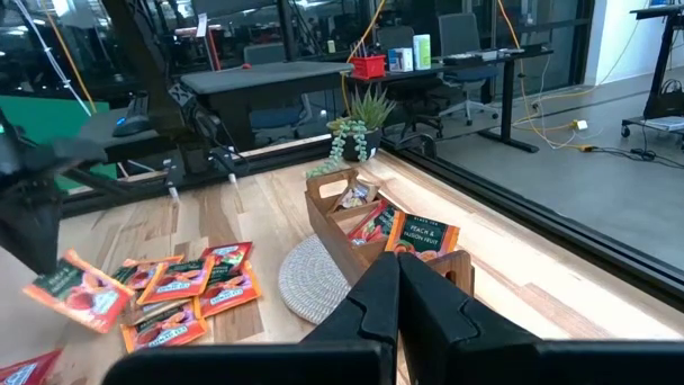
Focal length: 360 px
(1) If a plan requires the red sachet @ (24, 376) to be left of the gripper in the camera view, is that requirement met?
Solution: yes
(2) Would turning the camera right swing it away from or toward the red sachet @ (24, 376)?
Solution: away from
